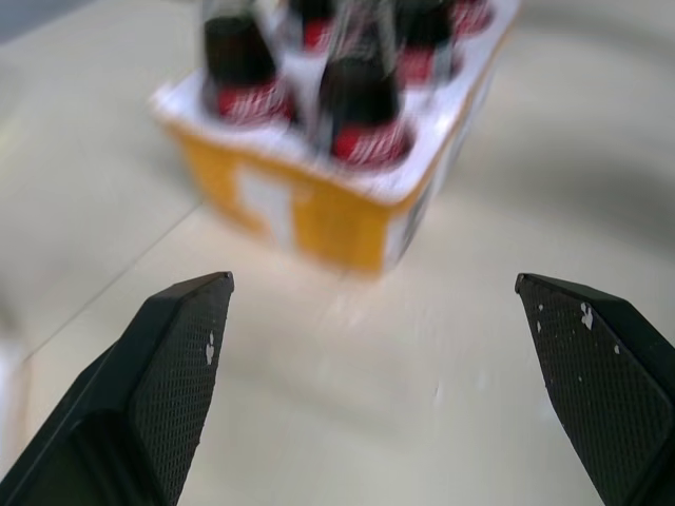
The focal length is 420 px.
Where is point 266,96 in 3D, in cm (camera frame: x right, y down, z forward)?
(-4.1, -9.2, 24.1)

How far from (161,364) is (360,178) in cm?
16.6

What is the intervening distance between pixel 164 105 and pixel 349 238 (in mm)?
138

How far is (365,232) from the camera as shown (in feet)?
0.777

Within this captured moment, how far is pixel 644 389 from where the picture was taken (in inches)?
2.37

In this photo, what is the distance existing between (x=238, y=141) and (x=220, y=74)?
0.125 feet

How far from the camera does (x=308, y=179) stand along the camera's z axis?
0.222 metres

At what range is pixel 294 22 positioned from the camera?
0.278 meters

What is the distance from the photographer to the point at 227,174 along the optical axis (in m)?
0.258

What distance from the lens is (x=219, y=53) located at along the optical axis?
222 millimetres

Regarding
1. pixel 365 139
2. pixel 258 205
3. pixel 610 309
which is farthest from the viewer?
pixel 258 205

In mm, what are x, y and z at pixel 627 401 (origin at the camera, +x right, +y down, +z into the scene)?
(45, 23, 64)

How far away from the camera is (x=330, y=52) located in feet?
0.626

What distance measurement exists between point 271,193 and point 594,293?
0.648 feet

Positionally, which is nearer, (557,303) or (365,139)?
(557,303)

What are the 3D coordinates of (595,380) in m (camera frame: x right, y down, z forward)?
(0.045, 0.022, 0.072)

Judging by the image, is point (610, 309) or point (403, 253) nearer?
point (610, 309)

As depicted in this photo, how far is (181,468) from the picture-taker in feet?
0.227

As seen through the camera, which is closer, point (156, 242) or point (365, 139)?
point (365, 139)

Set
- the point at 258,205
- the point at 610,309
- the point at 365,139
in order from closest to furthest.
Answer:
the point at 610,309 → the point at 365,139 → the point at 258,205

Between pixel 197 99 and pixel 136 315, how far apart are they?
0.212 m

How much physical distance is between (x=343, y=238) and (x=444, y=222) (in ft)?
0.341

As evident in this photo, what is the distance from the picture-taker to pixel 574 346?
0.079 m
